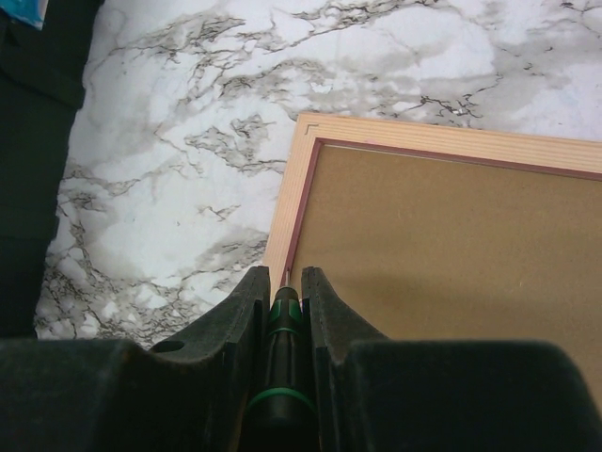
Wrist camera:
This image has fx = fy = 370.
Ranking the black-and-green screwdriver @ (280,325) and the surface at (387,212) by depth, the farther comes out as the surface at (387,212).
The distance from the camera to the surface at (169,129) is 29.3 cm.
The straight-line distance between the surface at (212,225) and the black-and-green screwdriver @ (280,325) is 17.1 cm.
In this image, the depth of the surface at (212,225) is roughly 26.8 cm.
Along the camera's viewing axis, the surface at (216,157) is 27.4 cm out.
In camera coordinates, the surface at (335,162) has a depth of 23.3 cm.
